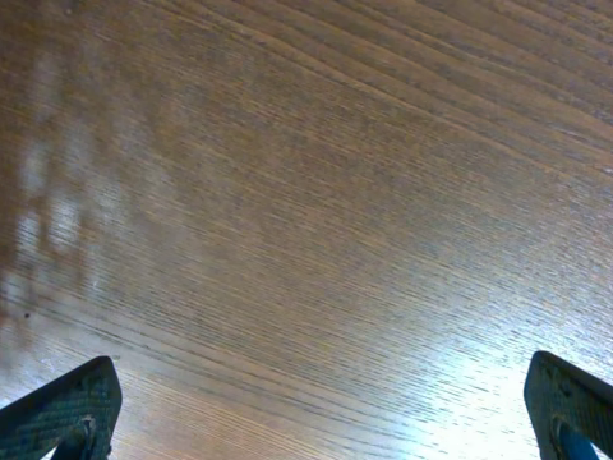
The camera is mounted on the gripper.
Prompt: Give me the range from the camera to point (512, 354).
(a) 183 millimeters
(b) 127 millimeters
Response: a

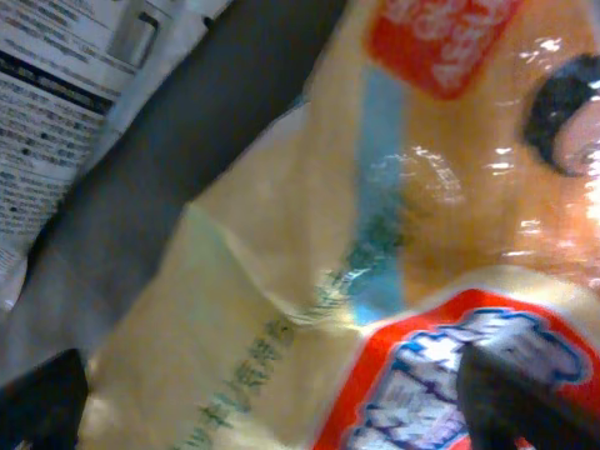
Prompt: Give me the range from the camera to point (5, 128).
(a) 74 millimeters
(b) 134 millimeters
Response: a

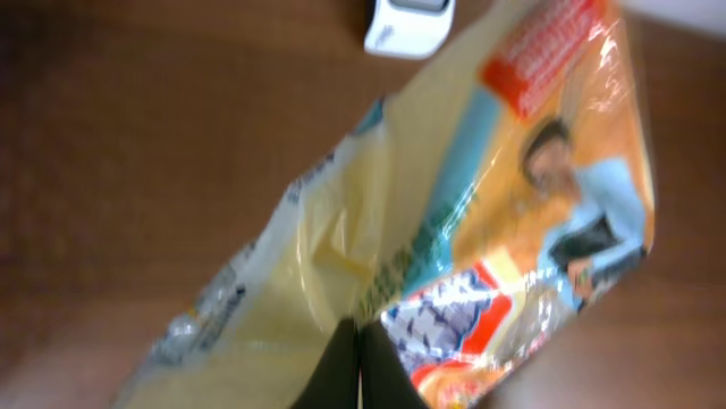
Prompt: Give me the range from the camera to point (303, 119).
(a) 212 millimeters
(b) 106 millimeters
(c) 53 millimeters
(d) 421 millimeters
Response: d

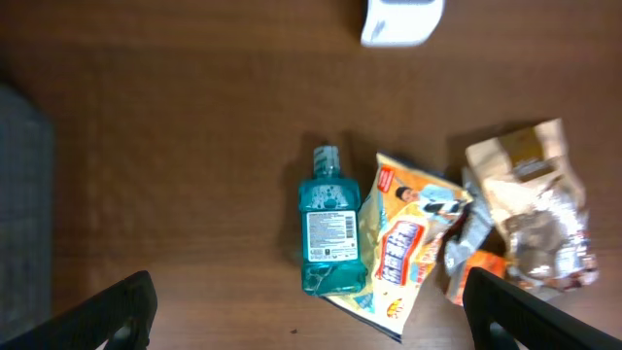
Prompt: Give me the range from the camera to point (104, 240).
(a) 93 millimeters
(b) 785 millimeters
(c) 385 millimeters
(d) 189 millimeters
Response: c

